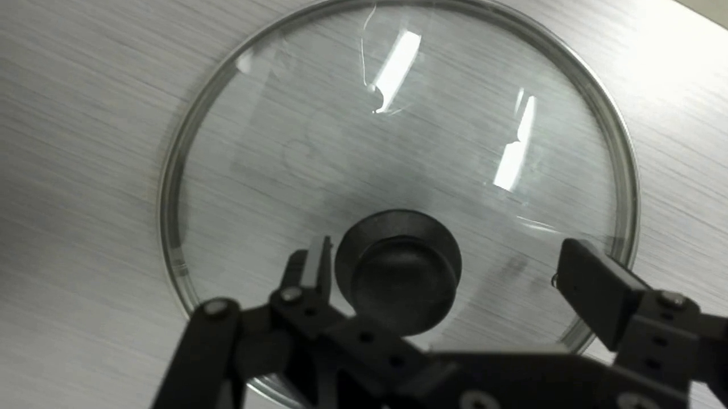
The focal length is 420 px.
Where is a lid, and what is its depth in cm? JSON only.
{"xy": [421, 107], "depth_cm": 20.6}
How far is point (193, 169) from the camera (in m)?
0.218
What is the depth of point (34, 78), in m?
0.205
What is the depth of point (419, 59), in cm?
19.9
